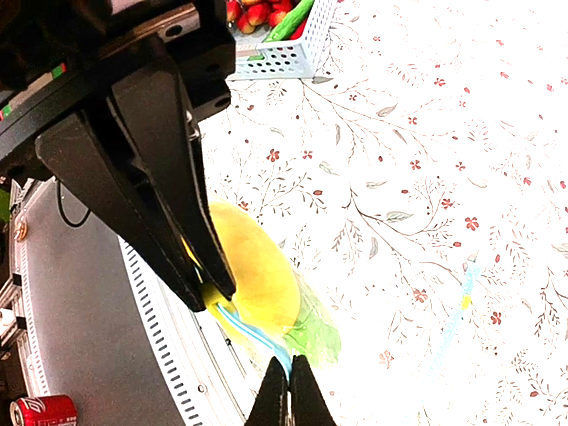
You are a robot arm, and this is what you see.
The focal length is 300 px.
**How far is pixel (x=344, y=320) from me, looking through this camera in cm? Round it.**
30

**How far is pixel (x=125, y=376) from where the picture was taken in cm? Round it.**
35

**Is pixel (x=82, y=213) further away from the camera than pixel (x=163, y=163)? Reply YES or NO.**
YES

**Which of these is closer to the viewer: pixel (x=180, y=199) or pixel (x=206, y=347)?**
pixel (x=180, y=199)

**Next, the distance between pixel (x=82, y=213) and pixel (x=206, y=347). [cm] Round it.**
37

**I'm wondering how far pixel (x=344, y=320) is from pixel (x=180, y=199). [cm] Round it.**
26

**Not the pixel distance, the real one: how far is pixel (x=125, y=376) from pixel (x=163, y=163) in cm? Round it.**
42

